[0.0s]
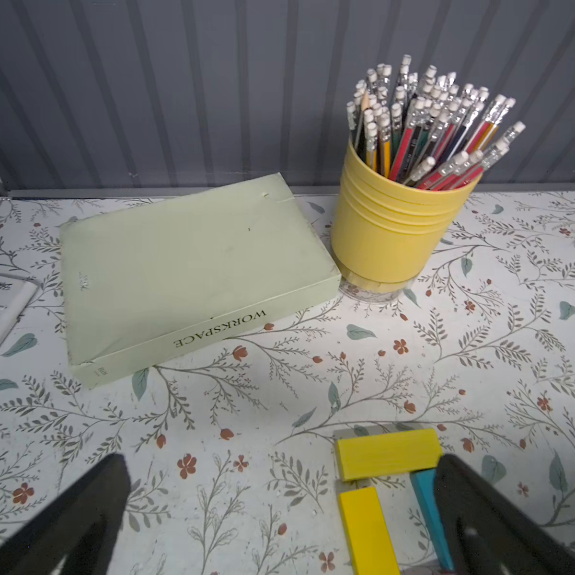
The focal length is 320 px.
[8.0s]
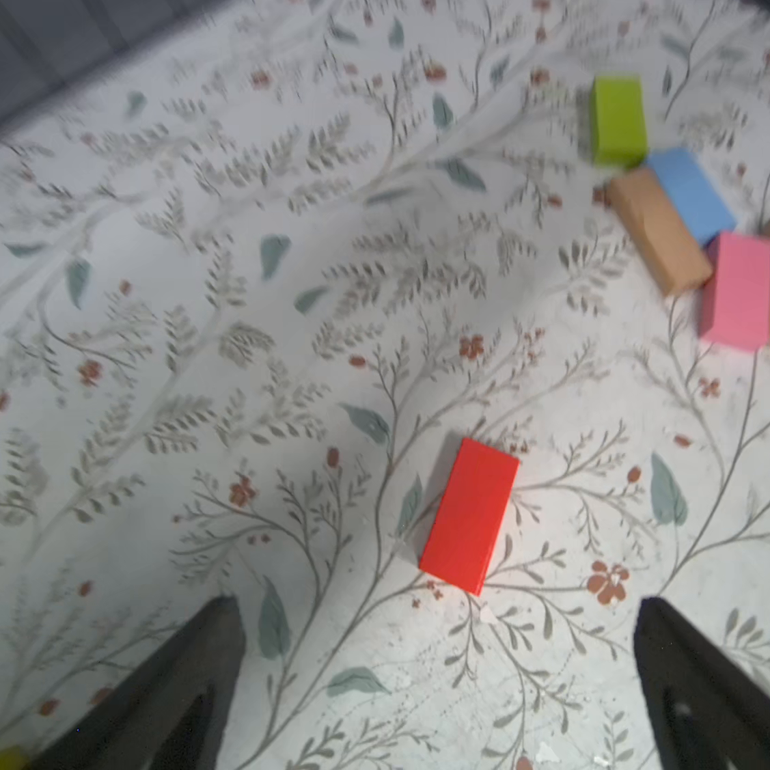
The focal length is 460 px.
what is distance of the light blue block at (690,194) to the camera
270 mm.
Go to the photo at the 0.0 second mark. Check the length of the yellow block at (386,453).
around 92 mm
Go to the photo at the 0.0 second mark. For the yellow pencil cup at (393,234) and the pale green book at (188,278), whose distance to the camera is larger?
the pale green book
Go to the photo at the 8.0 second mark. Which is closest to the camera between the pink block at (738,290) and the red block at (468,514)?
It looks like the red block is nearer.
